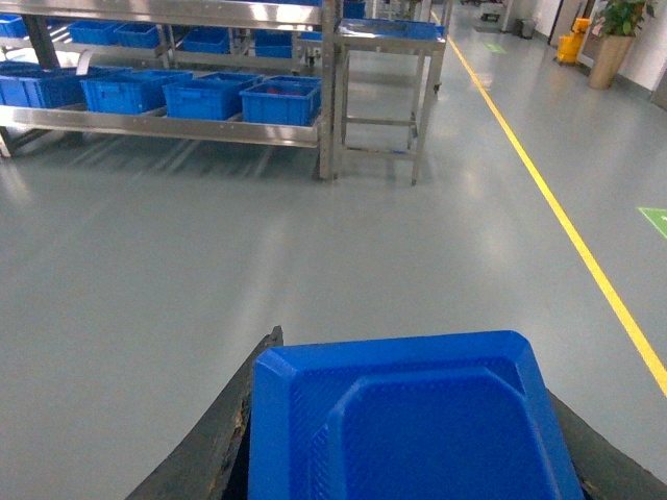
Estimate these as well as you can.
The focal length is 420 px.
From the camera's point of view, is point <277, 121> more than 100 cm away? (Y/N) Y
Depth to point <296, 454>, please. 6.0 cm
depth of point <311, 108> 221.6 cm
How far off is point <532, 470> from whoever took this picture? 6.1 cm
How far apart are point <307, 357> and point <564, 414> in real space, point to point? 4.9 cm
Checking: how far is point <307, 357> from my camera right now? 6.8 cm
